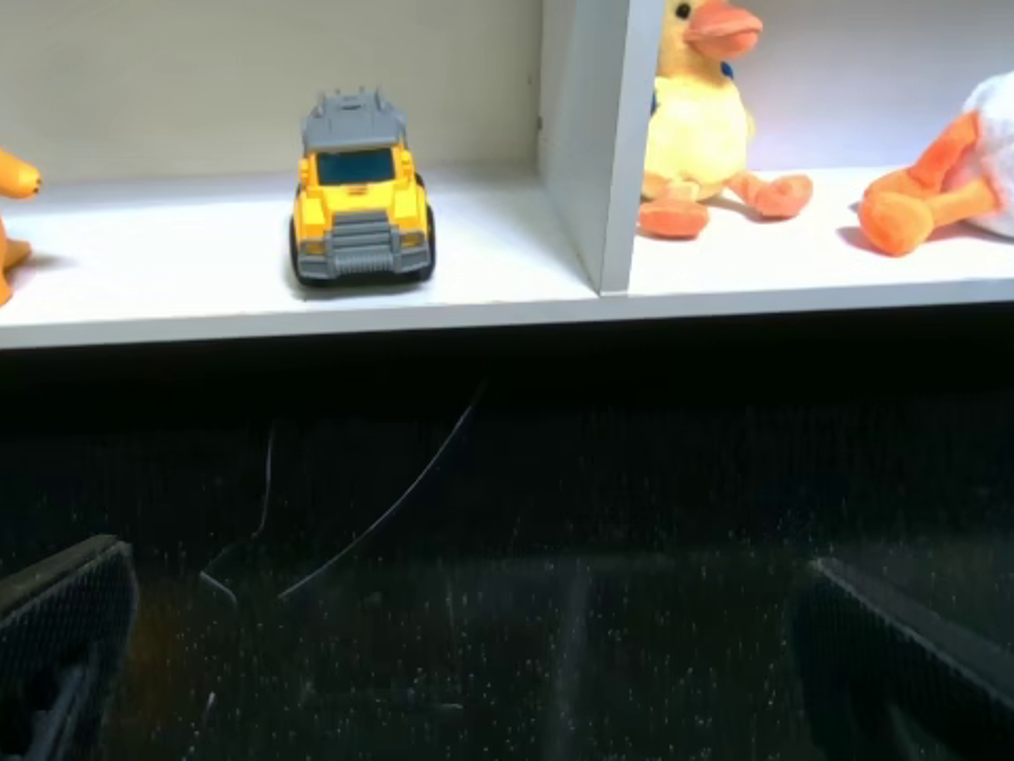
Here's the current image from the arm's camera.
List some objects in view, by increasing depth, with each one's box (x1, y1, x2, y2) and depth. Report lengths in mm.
- yellow toy truck: [289, 91, 435, 287]; 272 mm
- yellow duck plush toy: [638, 0, 813, 239]; 335 mm

